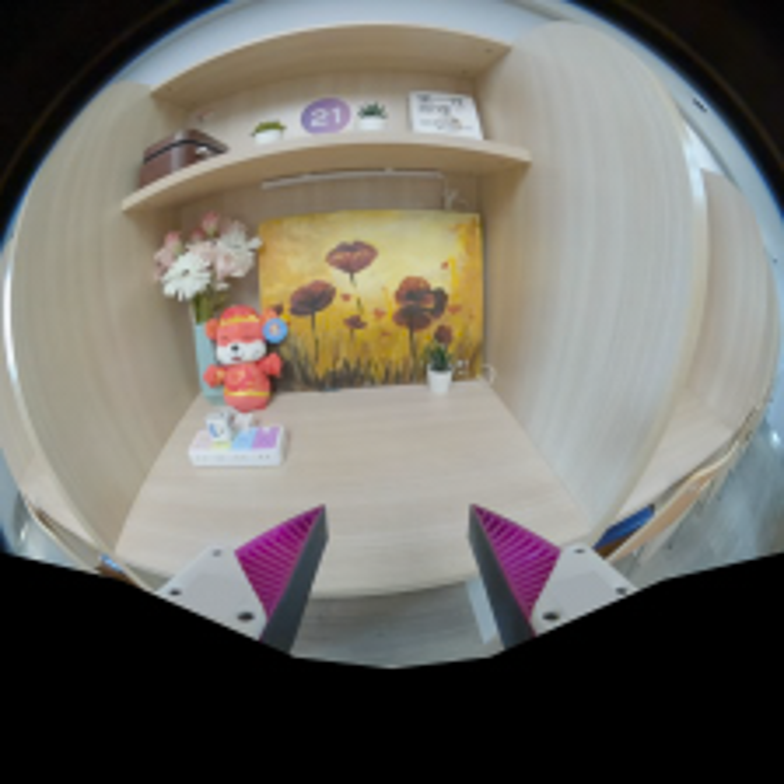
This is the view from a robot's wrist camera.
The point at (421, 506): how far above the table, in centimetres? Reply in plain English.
Its height is 0.0 centimeters.
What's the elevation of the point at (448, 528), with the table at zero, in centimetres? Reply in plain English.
Its height is 0.0 centimeters.
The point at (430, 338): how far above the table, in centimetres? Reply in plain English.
It's 10.7 centimeters up.
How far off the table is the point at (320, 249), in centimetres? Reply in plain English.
It's 31.7 centimeters up.
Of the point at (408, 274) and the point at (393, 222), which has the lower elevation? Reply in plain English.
It's the point at (408, 274).
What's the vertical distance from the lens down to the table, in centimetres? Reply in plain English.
The camera is at 35.1 centimeters.
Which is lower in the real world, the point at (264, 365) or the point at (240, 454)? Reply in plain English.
It's the point at (240, 454).
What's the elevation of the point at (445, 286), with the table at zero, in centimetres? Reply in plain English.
It's 22.3 centimeters up.
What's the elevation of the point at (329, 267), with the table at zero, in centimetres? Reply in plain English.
It's 27.5 centimeters up.
